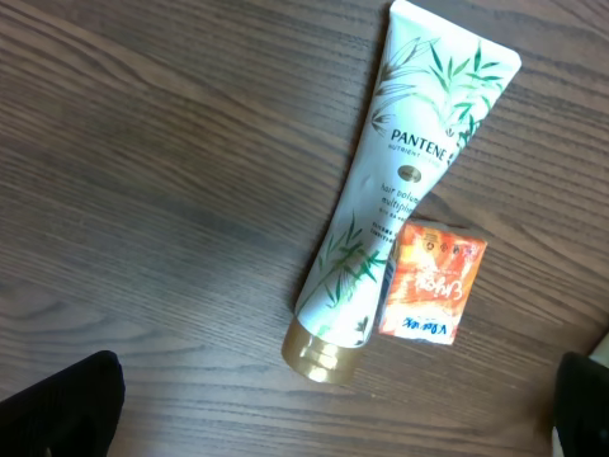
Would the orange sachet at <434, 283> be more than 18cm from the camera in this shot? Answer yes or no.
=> yes
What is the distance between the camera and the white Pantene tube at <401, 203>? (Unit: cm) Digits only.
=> 21.0
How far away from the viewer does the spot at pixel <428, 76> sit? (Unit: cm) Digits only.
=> 20.8
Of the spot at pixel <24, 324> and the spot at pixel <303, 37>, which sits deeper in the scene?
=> spot at pixel <24, 324>
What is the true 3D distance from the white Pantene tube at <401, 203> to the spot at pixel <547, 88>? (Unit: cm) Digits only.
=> 12.6
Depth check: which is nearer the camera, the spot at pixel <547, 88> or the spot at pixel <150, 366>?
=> spot at pixel <547, 88>
